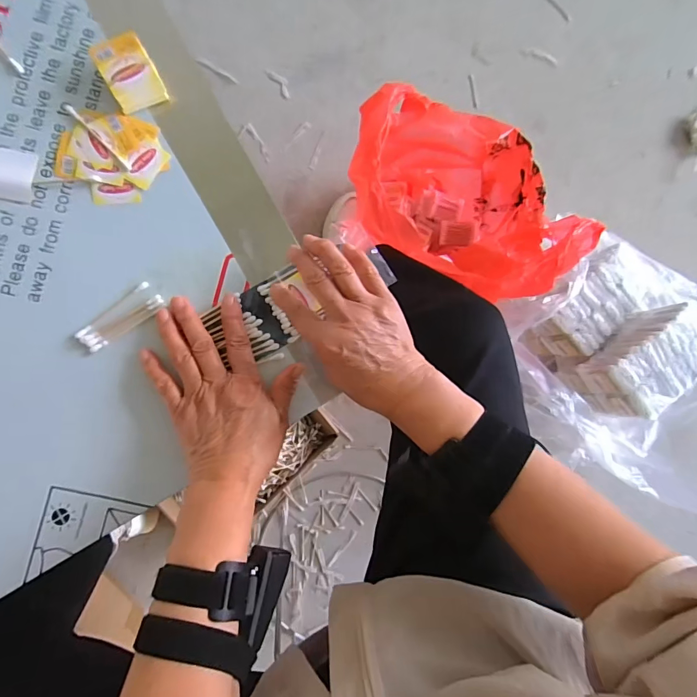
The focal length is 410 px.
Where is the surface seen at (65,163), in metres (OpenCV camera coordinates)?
(-0.242, -0.159, 0.350)

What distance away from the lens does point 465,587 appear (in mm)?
322

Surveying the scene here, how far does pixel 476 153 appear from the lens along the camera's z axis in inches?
25.49

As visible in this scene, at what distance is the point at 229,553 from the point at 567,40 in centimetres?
121.3

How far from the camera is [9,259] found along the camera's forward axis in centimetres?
34.6

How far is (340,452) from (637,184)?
0.933m

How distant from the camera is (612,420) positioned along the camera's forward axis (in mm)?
778

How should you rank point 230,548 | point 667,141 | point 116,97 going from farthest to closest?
point 667,141 > point 116,97 > point 230,548

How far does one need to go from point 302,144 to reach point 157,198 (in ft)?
1.849

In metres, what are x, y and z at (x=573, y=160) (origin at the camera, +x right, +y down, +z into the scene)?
(0.520, -0.434, 0.945)

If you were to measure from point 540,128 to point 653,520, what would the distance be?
90.6cm

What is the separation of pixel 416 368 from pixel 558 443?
2.042 ft

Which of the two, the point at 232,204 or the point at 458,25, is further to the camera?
the point at 458,25

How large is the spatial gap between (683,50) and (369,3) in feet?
2.462

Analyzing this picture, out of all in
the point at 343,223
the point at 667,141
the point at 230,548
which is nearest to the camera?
the point at 230,548

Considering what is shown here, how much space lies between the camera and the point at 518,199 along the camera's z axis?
0.726 meters

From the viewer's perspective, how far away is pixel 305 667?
0.323 meters

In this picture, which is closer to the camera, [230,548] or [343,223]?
[230,548]

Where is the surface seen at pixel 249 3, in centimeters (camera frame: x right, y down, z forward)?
(-20.4, -71.2, 84.3)

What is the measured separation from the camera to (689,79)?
38.64 inches

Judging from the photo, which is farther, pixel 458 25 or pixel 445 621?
pixel 458 25

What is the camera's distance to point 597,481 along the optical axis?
88.0cm

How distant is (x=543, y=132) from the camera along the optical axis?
3.014 ft
